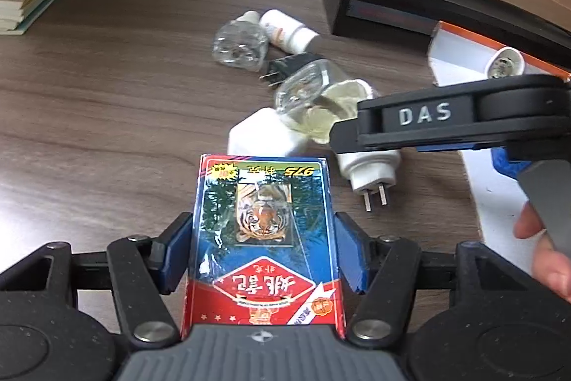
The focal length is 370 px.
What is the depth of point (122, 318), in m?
0.064
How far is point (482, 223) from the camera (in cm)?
24.2
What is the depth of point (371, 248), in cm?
10.8
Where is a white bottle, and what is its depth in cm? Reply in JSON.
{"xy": [286, 33], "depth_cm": 34.4}
